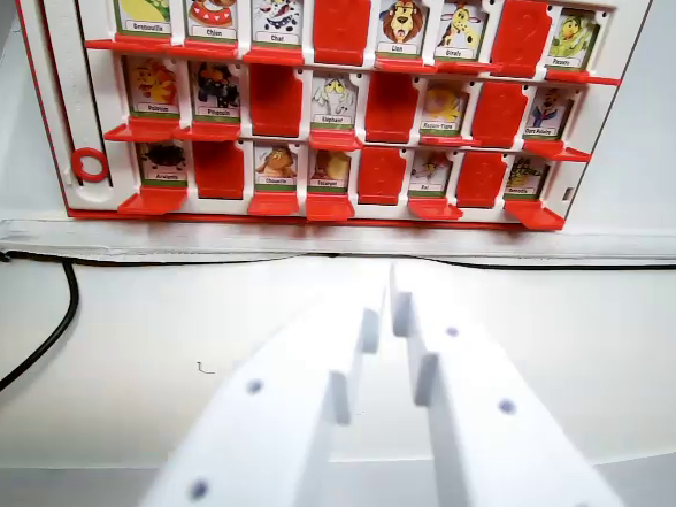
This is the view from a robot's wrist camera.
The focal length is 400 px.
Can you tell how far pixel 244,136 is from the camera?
23 centimeters.
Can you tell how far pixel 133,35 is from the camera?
20 centimeters.
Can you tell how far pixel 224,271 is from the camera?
27 centimeters.
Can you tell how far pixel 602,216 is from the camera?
29 centimeters.
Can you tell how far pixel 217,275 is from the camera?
26 centimeters.
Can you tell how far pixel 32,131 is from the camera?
27 centimeters.
